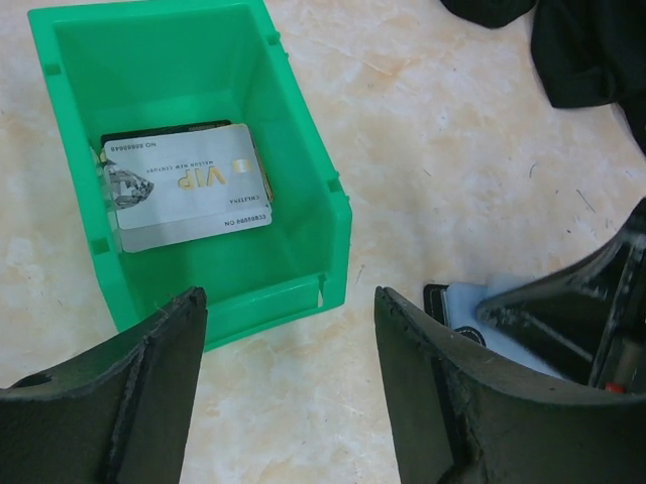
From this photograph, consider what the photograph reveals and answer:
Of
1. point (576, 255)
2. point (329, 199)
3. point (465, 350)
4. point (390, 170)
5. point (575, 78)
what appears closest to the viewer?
point (465, 350)

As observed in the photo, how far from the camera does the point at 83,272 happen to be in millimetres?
240

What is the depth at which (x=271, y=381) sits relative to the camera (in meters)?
0.258

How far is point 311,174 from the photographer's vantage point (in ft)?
0.739

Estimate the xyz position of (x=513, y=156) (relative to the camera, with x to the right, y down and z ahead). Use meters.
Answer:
(0.158, -0.071, 0.376)

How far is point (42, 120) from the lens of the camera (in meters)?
0.258

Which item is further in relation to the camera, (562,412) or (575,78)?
(575,78)

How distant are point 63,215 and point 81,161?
0.081 meters

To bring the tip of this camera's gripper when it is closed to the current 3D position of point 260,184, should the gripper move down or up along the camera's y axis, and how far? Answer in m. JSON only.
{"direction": "up", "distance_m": 0.054}

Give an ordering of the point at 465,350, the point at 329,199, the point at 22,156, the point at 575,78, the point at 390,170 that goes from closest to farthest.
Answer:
the point at 465,350
the point at 329,199
the point at 22,156
the point at 390,170
the point at 575,78

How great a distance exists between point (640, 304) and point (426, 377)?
0.574 ft

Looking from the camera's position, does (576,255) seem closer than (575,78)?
Yes

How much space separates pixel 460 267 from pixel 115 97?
259 mm

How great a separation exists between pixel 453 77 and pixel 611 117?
0.558 feet

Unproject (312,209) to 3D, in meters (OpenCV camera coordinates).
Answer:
(-0.006, -0.018, 0.236)

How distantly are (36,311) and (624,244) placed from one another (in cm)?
29.9

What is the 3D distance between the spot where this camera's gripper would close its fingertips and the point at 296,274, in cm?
13.0

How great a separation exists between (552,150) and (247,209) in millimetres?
287

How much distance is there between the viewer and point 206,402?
24.3cm

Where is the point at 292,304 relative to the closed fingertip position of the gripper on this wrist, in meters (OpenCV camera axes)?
(-0.005, 0.014, 0.087)

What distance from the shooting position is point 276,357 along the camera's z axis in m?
0.263

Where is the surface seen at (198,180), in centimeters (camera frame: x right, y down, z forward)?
(-7.3, -3.5, 24.8)

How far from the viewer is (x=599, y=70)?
0.406 metres

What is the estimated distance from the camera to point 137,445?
81mm

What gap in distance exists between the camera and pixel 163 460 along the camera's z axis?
98 millimetres

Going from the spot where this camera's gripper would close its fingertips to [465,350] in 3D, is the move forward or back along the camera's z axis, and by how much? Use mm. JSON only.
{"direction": "back", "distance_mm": 55}
